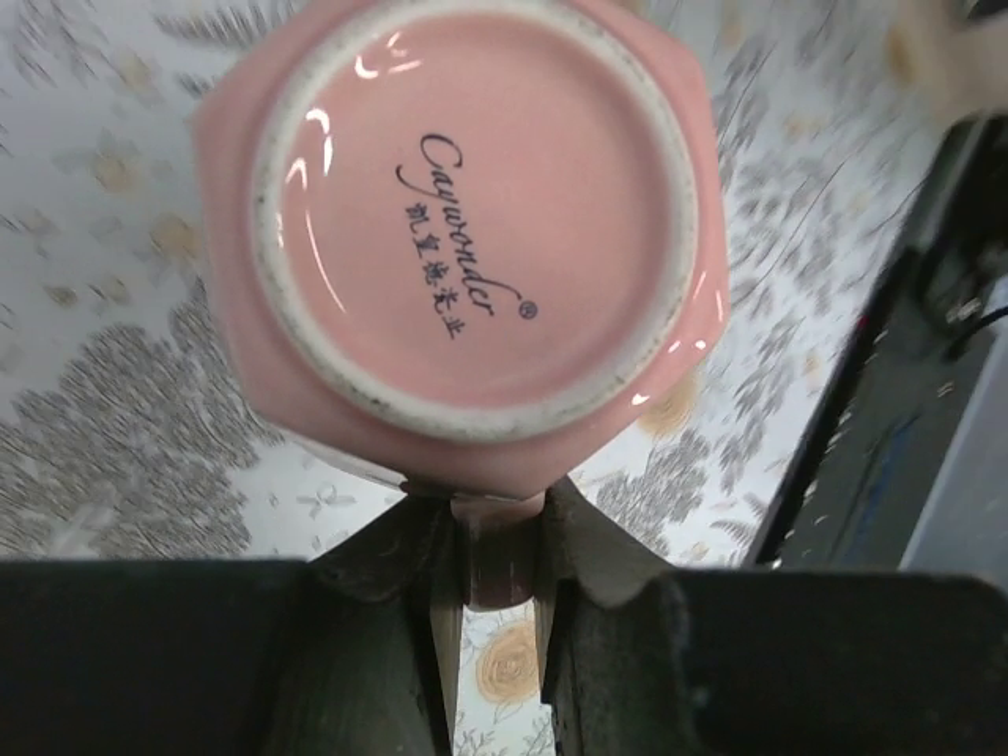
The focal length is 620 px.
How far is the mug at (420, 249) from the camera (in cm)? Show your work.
Physical span ≈ 7.4 cm
Opposite edges: (208, 249), (725, 249)
Apparent span = 725 − 208 = 517 px
Depth = focal length × physical span / apparent span = 620 × 7.4 / 517 = 8.9 cm
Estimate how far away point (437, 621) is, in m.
0.08
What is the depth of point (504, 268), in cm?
8.7
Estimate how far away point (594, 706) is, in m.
0.06
